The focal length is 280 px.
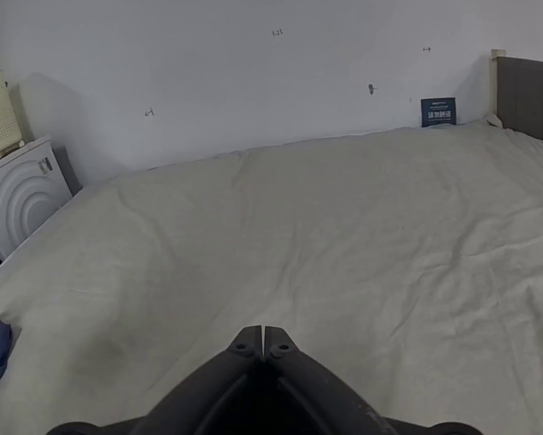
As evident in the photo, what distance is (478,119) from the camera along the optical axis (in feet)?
3.098

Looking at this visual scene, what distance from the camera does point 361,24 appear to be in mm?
867

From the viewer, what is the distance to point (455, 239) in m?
0.416

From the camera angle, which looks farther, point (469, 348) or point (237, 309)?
point (237, 309)

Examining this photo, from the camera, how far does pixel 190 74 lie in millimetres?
1031

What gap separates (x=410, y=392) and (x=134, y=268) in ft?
1.742

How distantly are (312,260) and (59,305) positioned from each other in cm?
53.1

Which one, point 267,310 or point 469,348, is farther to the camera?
point 267,310

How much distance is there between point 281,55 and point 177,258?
875 mm

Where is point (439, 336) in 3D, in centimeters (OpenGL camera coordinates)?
(21.2, -15.1, -28.5)

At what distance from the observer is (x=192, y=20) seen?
0.909m

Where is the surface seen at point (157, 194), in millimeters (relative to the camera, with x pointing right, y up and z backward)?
(-377, 75, -861)

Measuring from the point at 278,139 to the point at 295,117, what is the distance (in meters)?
0.117

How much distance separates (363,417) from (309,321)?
0.316 m

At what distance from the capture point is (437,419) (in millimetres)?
204

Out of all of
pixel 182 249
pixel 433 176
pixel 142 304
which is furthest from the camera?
pixel 433 176

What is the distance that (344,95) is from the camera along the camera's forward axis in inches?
40.42

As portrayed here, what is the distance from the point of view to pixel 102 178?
1.341 metres

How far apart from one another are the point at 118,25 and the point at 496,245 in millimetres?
1516

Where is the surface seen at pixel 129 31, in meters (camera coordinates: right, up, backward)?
(-0.630, 0.822, -0.932)

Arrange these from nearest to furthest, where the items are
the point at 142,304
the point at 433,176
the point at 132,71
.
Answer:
the point at 142,304
the point at 433,176
the point at 132,71

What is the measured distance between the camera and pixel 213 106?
110.0 centimetres
